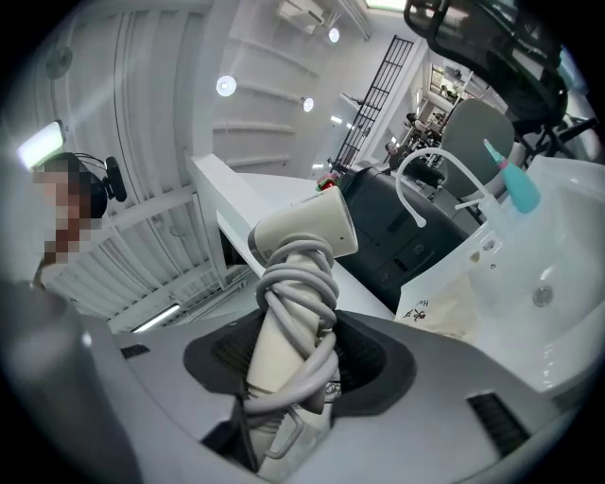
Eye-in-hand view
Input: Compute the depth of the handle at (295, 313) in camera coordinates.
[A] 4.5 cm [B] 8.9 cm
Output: B
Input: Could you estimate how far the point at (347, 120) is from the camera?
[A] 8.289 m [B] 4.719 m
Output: B
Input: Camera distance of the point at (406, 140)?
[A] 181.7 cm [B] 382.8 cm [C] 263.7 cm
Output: B
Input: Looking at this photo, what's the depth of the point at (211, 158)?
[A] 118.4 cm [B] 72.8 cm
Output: A
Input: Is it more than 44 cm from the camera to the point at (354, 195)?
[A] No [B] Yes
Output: B
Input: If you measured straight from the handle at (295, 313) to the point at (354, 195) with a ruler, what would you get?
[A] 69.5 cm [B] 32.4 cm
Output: A
